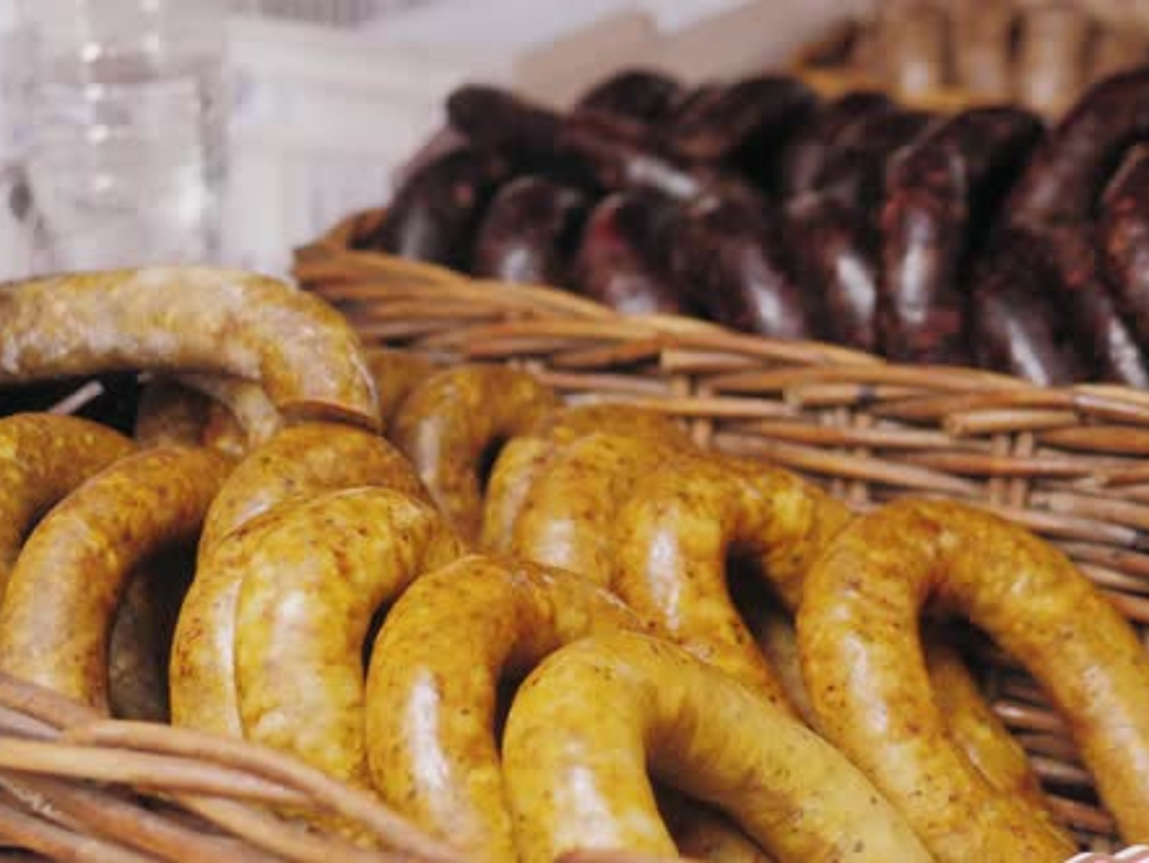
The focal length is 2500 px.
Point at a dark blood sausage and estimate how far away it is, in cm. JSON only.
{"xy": [1069, 237], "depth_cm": 93.2}
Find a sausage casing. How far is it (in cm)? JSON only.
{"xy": [222, 526], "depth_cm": 73.8}
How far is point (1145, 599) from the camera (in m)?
0.855
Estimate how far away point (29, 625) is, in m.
0.699
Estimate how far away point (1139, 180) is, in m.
0.921
